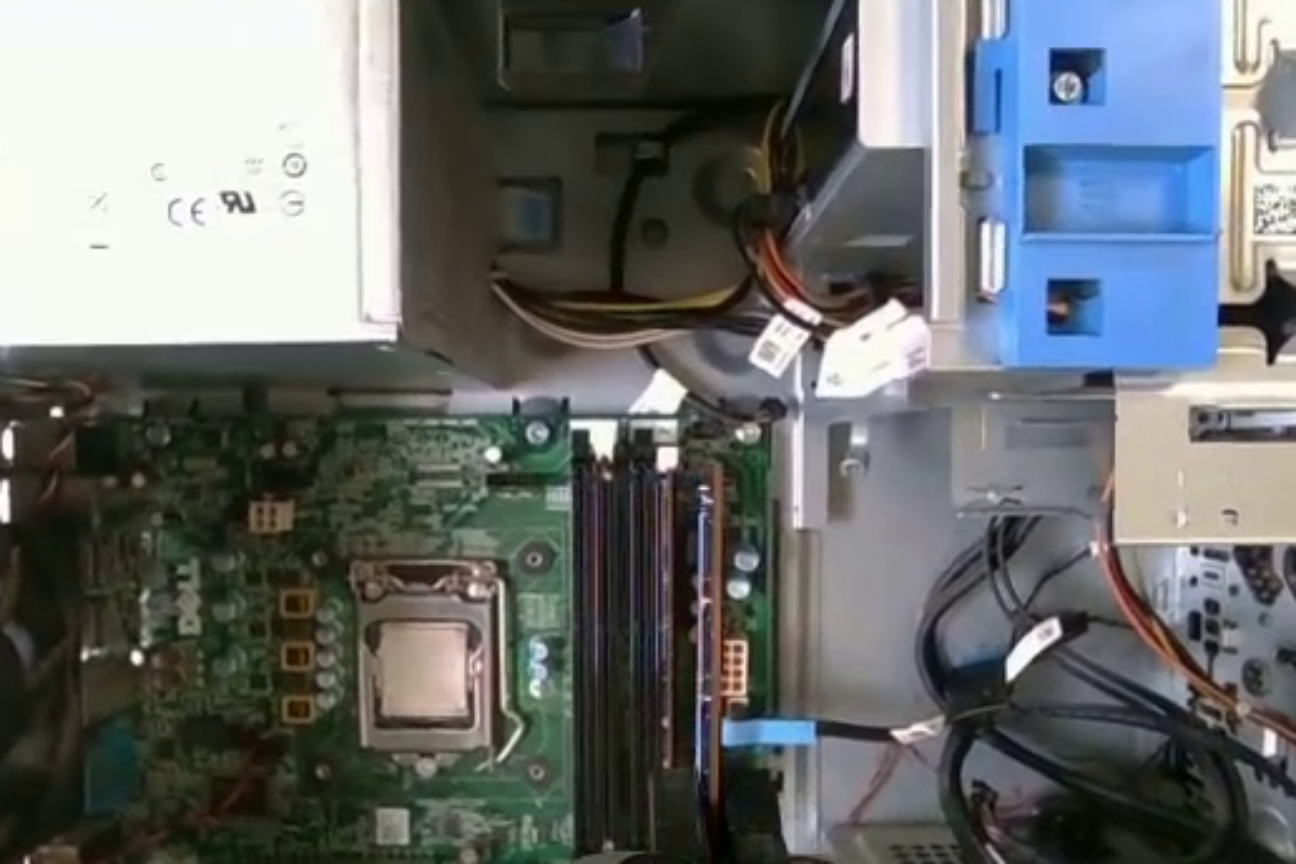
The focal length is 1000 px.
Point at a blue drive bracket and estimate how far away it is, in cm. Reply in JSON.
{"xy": [1096, 89], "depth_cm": 18.8}
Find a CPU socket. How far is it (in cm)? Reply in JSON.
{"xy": [433, 616], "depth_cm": 34.1}
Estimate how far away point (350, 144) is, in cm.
19.8
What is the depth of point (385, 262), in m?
0.20
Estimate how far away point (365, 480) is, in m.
0.34
